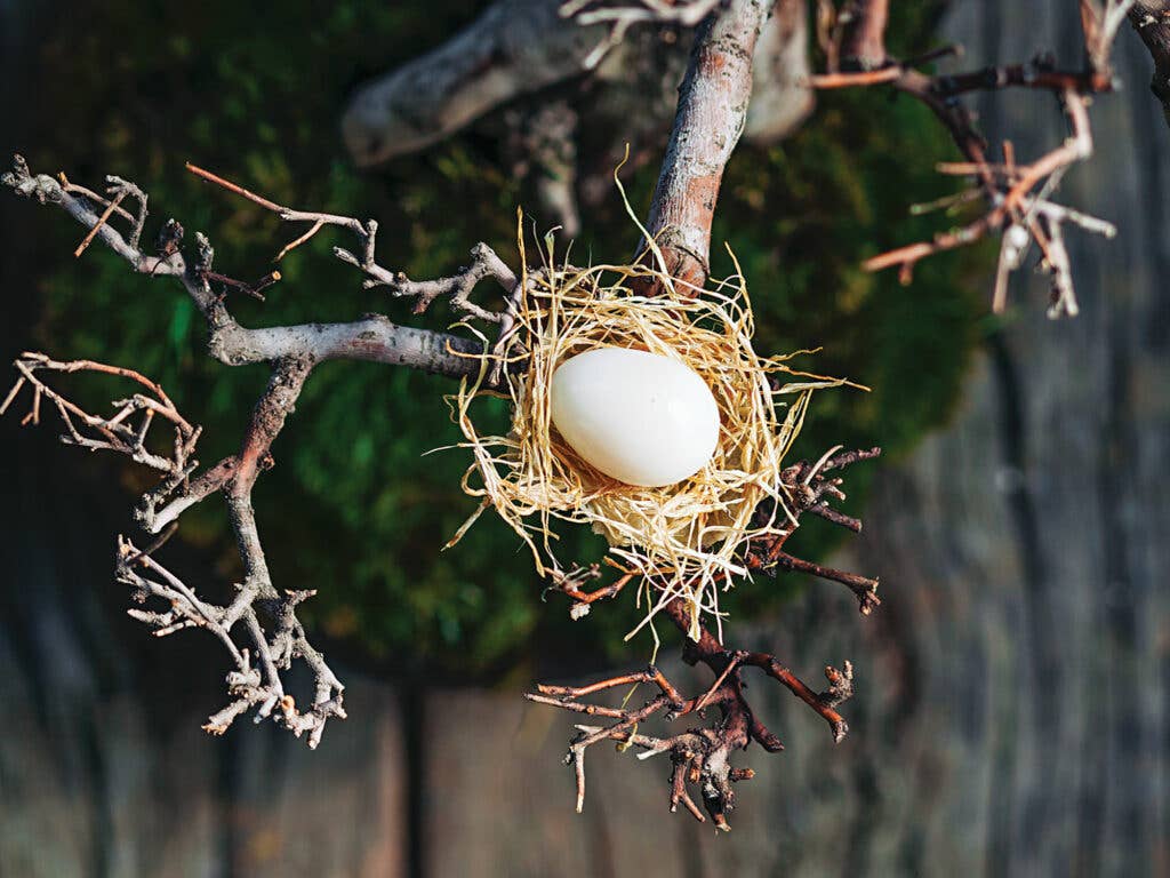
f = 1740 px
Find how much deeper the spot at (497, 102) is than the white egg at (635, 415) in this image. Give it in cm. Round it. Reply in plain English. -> Seen from the camera, the spot at (497, 102) lies further off than the white egg at (635, 415) by about 13 centimetres.
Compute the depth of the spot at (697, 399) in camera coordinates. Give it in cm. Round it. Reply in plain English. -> Seen from the camera, the spot at (697, 399) lies at a depth of 41 centimetres.
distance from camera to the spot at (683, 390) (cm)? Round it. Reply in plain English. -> From where the picture was taken, the spot at (683, 390) is about 41 centimetres away.
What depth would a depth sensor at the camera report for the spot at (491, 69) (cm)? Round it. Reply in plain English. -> The image puts the spot at (491, 69) at a depth of 53 centimetres.
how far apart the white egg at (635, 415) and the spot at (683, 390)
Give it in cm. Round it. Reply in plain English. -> Measured point to point, the white egg at (635, 415) and the spot at (683, 390) are 2 centimetres apart.
